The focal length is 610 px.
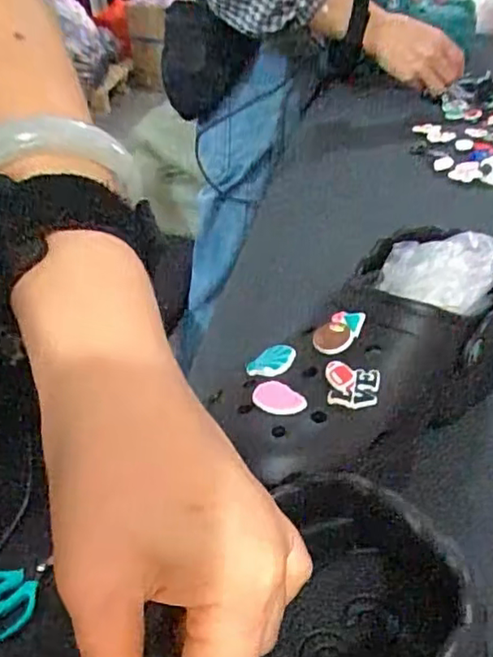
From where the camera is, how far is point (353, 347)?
315 millimetres

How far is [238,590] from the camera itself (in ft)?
0.53

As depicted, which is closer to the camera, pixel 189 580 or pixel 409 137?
pixel 189 580

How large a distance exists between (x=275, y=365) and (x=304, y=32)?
2.156 feet

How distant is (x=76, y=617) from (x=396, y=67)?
0.87 meters

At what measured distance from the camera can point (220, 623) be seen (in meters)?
0.16

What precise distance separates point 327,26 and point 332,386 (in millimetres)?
674

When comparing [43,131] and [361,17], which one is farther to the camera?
[361,17]

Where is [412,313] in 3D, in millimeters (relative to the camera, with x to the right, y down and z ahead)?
(85, -6, 314)

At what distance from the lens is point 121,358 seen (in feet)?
0.57

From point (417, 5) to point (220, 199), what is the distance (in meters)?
0.43

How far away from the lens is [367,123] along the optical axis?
37.77 inches

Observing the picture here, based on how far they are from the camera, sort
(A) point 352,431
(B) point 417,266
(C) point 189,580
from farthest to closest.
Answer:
(B) point 417,266
(A) point 352,431
(C) point 189,580

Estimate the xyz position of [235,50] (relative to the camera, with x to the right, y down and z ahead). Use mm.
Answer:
(-13, -379, 923)

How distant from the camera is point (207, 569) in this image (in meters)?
0.16

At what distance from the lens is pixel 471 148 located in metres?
0.77

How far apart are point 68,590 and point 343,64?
33.64 inches

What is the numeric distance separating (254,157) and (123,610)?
90.0 centimetres

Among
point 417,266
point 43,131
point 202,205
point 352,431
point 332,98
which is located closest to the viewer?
point 43,131

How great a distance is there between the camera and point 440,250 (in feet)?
1.14

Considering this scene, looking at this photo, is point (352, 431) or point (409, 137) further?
point (409, 137)

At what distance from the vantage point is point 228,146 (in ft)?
3.23

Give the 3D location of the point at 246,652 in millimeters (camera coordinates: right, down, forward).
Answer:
(0, 94, 166)
